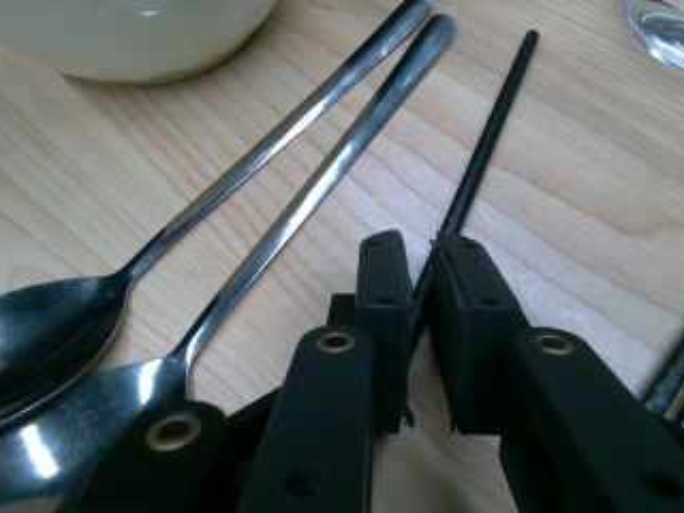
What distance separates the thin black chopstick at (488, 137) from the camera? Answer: ~13.0cm.
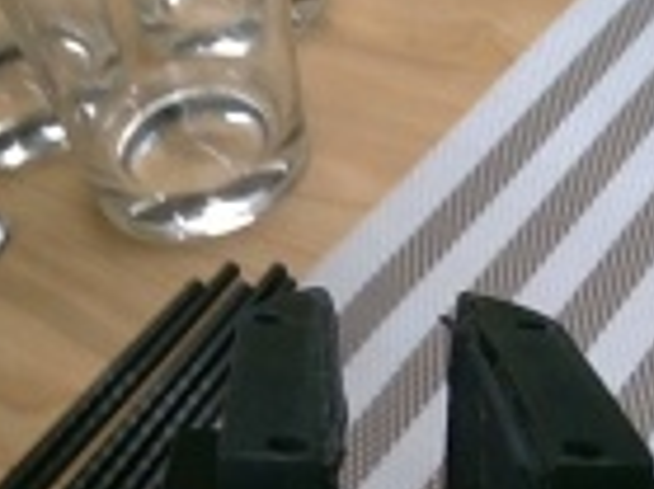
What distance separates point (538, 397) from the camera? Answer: ~8.4cm.
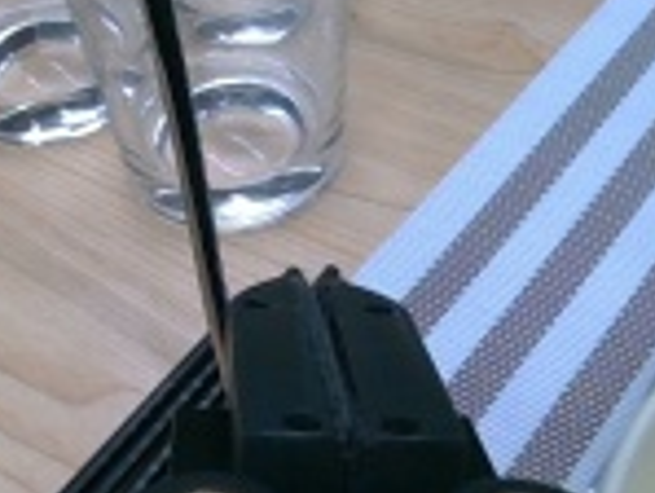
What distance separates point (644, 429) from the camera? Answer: ~13.8cm.
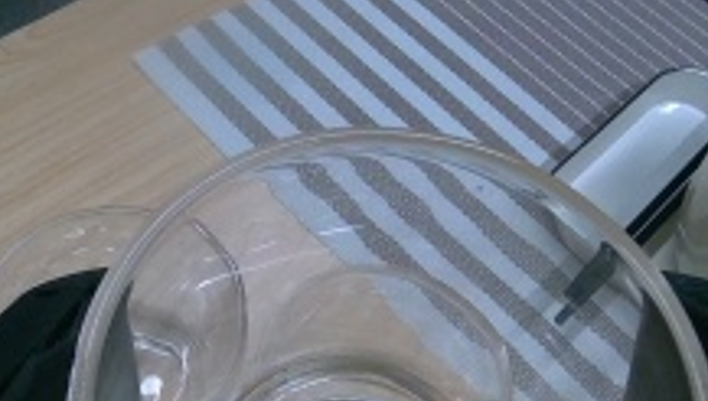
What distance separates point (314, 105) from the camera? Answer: ~35.0cm.
